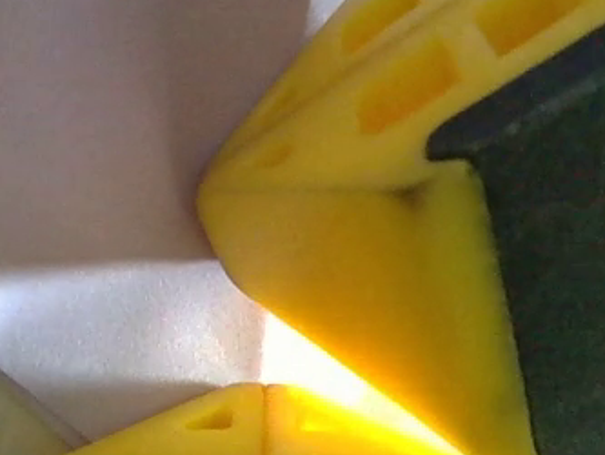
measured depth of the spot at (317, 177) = 2.5 inches
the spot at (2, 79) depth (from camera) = 2.6 inches
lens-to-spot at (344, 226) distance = 2.4 inches
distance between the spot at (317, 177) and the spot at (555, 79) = 0.9 inches
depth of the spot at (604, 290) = 2.2 inches
